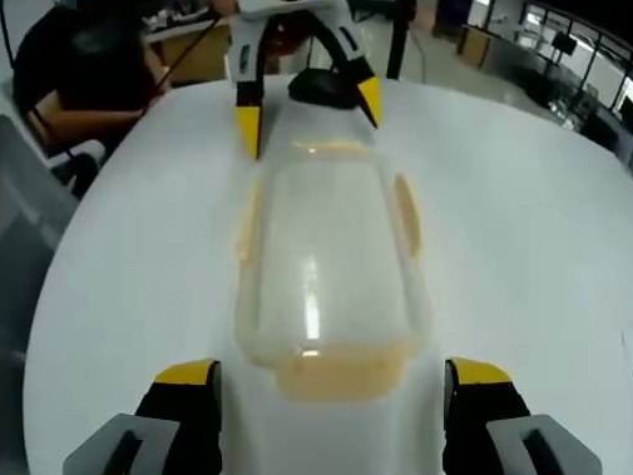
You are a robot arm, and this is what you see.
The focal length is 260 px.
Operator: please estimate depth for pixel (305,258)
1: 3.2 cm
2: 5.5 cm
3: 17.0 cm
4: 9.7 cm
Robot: 3
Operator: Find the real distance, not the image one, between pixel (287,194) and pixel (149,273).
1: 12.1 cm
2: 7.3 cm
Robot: 1
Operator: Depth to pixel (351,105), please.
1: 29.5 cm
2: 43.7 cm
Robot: 1
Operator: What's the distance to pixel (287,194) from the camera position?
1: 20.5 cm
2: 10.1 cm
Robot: 1
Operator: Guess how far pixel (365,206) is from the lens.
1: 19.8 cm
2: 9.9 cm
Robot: 1
